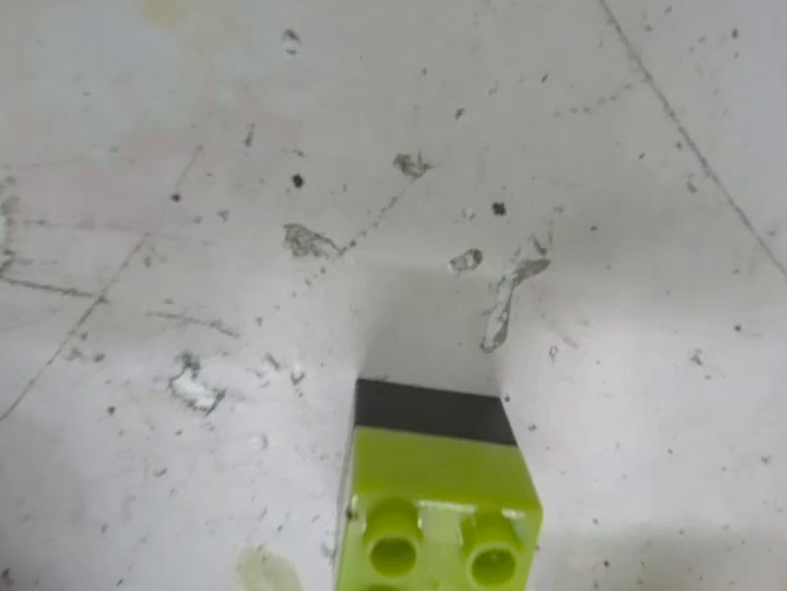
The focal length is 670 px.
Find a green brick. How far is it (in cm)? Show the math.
Position in the image: (440, 498)
Edge pixels: (340, 543), (529, 565)
Size in pixels = √((529 − 340)² + (565 − 543)²) = 190 px
Real size ≈ 3.1 cm
Depth = focal length × real size ÷ size in pixels = 670 × 3.1 ÷ 190 = 10.9 cm
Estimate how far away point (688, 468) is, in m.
0.154
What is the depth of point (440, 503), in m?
0.107
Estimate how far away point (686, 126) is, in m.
0.129
